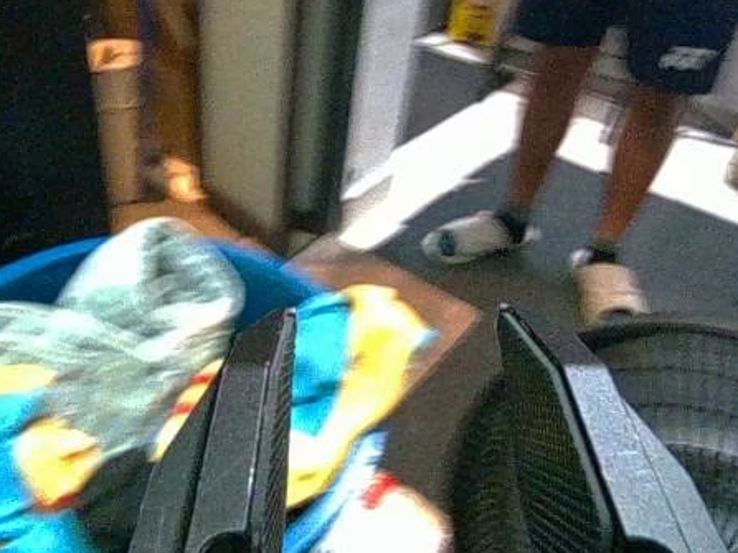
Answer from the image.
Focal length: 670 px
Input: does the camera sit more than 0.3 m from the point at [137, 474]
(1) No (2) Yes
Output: (2) Yes
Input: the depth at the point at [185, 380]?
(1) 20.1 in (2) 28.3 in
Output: (1) 20.1 in
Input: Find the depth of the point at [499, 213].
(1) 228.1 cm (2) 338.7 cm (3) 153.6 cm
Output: (3) 153.6 cm
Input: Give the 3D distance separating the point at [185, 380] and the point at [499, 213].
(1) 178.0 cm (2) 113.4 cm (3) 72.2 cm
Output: (2) 113.4 cm
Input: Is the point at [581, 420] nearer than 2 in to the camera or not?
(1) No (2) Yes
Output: (1) No
